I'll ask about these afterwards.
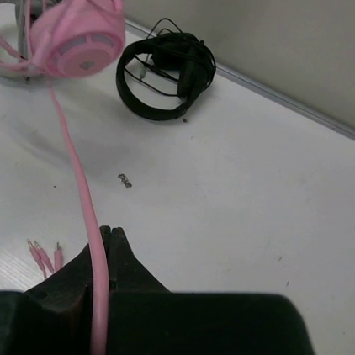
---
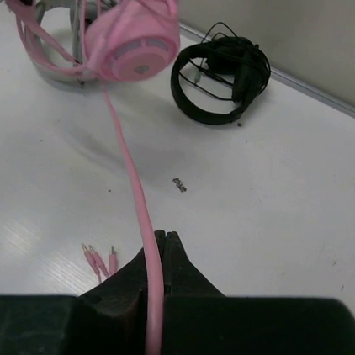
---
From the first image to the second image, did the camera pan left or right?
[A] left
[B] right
[A] left
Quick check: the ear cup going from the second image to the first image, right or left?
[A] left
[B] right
[A] left
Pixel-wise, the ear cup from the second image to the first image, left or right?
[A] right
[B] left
[B] left
